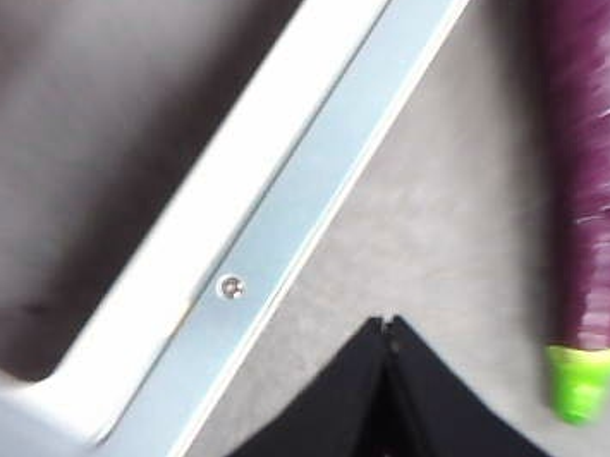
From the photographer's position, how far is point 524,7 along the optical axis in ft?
0.99

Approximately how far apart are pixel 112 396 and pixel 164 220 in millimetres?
52

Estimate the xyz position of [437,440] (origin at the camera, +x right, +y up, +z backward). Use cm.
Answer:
(1.5, -2.4, -8.9)

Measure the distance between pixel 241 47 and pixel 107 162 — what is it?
6.3cm

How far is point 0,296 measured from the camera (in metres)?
0.27

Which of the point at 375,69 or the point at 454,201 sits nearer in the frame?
the point at 375,69

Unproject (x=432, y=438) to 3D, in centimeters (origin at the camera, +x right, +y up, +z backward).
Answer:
(1.4, -2.4, -8.9)

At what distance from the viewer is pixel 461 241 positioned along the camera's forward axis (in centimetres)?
29.6

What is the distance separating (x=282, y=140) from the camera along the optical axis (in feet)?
0.80

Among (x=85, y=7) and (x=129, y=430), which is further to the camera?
(x=85, y=7)

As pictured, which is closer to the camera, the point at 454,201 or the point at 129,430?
the point at 129,430

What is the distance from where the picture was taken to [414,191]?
294 millimetres

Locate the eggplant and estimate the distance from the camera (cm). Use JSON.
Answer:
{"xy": [590, 174], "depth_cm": 26.6}

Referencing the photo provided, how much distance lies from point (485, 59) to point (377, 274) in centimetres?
9.5

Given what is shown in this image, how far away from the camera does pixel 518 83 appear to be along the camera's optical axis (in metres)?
0.30

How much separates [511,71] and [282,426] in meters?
0.24

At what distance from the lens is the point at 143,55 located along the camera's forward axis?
28.0cm

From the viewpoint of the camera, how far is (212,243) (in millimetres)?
241
